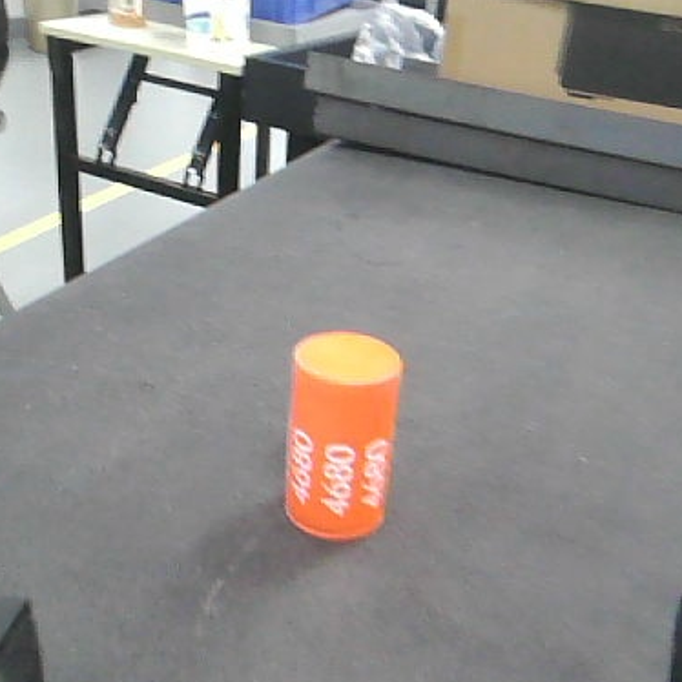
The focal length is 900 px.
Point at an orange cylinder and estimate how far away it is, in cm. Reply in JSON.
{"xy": [347, 372], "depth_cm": 34.5}
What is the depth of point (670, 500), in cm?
43.2
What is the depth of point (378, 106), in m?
0.839
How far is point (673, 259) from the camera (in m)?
0.695
